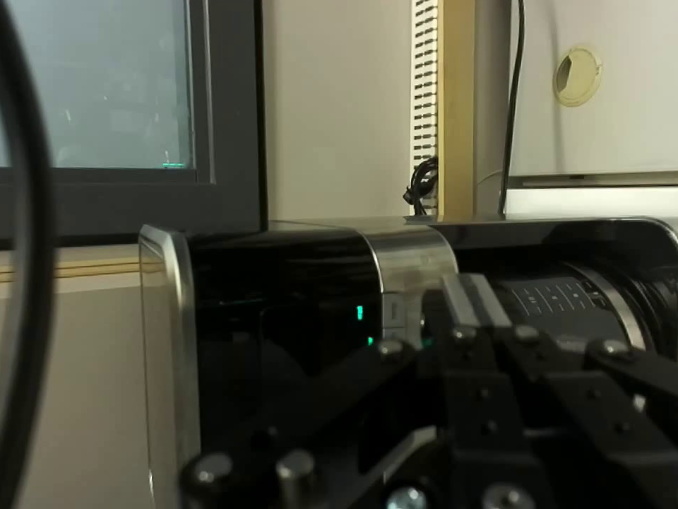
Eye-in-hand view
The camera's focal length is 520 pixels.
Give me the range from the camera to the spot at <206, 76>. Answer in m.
About 0.63 m from the camera.
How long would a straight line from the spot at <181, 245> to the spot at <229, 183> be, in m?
Looks like 0.43 m.
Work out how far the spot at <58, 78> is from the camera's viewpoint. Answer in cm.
Somewhere near 58 cm.
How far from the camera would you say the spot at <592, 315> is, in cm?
32 cm.
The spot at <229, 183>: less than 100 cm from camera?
yes
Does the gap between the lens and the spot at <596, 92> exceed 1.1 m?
no
